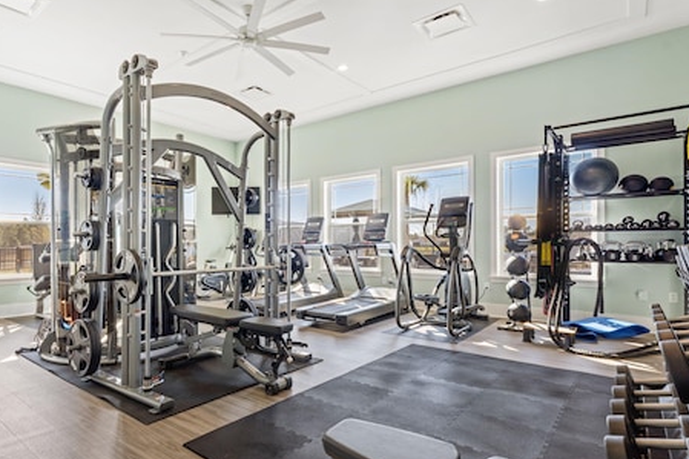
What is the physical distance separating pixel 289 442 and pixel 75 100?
7094 mm

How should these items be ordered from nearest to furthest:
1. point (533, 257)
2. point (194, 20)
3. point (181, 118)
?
point (194, 20) < point (533, 257) < point (181, 118)

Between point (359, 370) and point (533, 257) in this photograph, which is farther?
point (533, 257)

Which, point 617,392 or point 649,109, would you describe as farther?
point 649,109

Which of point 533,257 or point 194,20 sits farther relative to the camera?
point 533,257

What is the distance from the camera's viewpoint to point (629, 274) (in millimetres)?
6051

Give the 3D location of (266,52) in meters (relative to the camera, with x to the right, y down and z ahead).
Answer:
(-0.97, -2.10, 5.00)

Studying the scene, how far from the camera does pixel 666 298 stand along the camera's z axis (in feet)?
19.3

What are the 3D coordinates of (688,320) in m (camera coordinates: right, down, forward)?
(2.08, 0.57, 2.90)

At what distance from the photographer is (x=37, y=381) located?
3.17 metres

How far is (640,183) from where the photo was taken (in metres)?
5.46

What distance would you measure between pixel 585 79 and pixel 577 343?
11.8ft

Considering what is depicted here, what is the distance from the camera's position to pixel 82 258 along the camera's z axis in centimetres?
414

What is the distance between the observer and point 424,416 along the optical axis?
289 centimetres

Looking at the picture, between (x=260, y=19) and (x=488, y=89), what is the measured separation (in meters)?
3.96

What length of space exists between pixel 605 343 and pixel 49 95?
8.61 m

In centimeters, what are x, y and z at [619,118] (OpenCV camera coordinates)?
(336, -137, 583)

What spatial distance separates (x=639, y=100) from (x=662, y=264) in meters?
2.11

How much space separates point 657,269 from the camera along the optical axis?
19.5 ft

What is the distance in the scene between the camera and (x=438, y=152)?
7408mm

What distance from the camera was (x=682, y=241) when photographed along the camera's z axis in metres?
5.71

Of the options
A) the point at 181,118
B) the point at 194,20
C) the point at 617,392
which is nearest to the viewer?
the point at 617,392

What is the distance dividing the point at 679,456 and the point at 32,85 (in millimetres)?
8228
